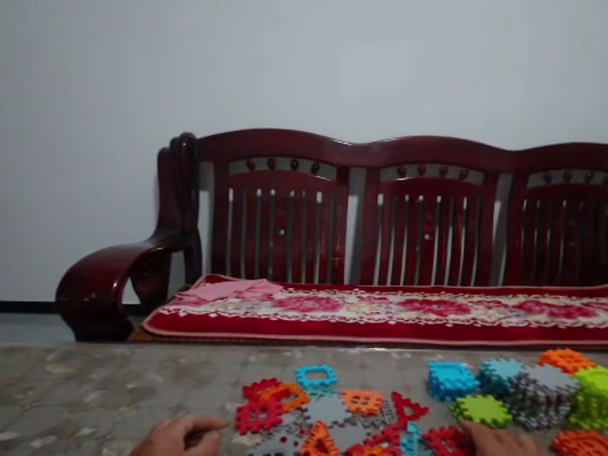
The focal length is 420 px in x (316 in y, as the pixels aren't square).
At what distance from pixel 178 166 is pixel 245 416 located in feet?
3.658

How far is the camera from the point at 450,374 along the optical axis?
50.3 centimetres

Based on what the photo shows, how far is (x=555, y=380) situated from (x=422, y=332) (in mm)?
503

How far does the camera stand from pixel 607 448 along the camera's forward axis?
37.3 cm

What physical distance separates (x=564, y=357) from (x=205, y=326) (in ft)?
2.461

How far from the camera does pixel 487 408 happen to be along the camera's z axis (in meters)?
0.440

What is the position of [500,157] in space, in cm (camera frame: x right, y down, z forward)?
(65.1, -31.1, 138.9)

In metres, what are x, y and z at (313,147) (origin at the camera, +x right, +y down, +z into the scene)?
(0.036, -0.341, 1.426)

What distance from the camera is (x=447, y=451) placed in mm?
390

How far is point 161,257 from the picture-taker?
129.3 centimetres

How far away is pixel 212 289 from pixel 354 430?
0.916 metres

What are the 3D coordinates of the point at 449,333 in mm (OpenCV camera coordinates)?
(337, 325, 915)

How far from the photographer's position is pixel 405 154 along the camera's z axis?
4.705 feet

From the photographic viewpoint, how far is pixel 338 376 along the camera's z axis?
21.73 inches

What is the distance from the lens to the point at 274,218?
1.432 meters

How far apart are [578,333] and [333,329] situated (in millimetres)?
597

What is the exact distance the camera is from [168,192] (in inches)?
56.55
